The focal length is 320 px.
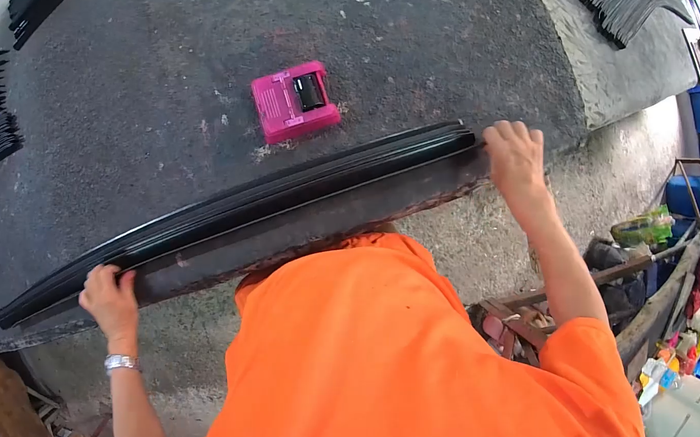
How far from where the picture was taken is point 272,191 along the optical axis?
1.494 feet

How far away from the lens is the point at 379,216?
0.486 m

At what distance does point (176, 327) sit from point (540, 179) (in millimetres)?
1498

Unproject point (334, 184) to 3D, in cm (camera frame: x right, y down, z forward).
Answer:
(-2.4, -5.1, 46.5)

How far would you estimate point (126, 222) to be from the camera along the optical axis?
1.420 feet

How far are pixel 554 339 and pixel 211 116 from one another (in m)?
0.573

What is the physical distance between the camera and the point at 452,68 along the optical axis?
46.3cm

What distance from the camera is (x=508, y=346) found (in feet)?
3.687

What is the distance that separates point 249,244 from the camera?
0.460 meters

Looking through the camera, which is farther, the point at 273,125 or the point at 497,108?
the point at 497,108

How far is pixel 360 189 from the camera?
47.3cm

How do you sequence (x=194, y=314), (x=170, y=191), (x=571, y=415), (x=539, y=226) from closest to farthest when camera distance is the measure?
(x=571, y=415)
(x=539, y=226)
(x=170, y=191)
(x=194, y=314)

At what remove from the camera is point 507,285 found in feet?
4.812

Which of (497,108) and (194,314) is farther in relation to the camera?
(194,314)

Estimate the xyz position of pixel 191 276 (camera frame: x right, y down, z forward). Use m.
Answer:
(-0.257, 0.097, 0.461)

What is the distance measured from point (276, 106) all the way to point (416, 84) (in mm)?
221

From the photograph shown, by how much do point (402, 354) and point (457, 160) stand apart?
329 millimetres

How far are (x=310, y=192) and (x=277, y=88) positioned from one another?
16.1 centimetres

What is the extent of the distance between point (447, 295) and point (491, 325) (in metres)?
1.217

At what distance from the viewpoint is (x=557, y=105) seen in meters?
0.485

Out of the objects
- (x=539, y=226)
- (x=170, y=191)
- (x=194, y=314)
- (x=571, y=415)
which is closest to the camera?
(x=571, y=415)

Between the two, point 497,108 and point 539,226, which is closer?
point 539,226

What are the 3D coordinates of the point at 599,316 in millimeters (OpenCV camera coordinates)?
(335, 137, 310)
